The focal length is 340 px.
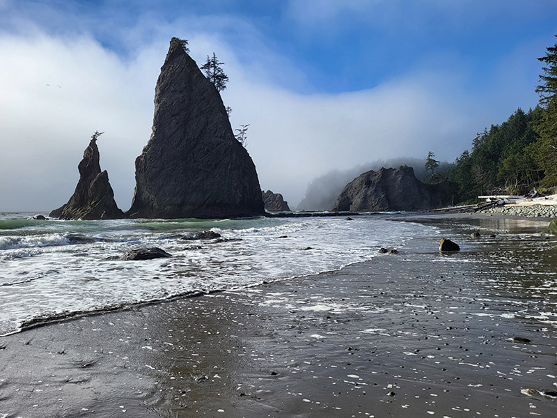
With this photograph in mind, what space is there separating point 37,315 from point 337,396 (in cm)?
474

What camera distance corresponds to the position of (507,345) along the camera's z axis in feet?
12.0

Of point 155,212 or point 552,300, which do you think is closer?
point 552,300

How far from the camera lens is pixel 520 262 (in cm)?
910

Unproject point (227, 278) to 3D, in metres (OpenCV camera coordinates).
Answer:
(-1.24, 1.68, 8.23)

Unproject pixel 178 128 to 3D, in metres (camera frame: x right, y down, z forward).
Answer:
(-19.03, -15.32, 64.62)

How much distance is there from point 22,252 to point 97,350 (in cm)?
1242

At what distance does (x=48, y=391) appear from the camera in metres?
2.81

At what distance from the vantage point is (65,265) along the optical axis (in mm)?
10328

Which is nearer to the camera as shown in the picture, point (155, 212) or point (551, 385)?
point (551, 385)

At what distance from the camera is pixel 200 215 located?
205 feet

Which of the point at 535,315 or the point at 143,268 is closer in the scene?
the point at 535,315

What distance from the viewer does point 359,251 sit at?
13094mm

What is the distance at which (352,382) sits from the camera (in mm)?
2920

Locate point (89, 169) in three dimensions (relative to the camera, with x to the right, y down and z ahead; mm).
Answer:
(-39485, -8217, 70875)

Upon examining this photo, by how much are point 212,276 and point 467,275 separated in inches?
239

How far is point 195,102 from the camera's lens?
218 feet

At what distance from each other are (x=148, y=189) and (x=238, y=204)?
55.0 ft

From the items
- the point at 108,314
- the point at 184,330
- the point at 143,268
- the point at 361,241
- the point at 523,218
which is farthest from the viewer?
the point at 523,218

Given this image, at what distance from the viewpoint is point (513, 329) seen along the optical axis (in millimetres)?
4152

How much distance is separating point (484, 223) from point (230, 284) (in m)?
26.6

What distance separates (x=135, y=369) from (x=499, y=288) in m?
6.39

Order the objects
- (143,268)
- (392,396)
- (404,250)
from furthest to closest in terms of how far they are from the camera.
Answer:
(404,250), (143,268), (392,396)
